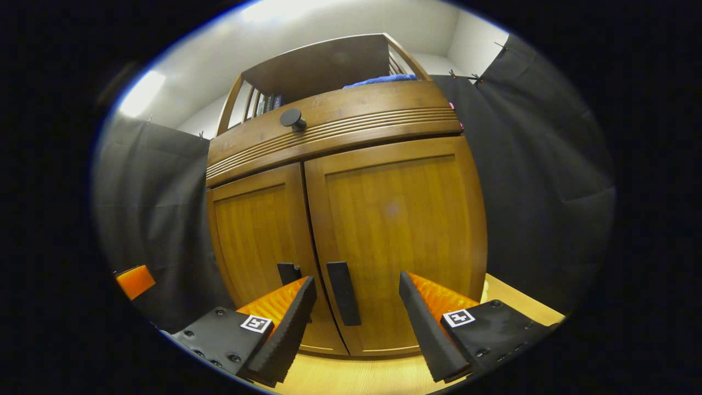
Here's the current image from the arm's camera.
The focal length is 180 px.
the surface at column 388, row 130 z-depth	9.1in
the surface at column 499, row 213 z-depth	28.1in
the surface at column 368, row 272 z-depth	9.3in
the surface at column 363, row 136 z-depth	9.4in
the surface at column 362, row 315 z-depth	9.3in
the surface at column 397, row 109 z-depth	9.3in
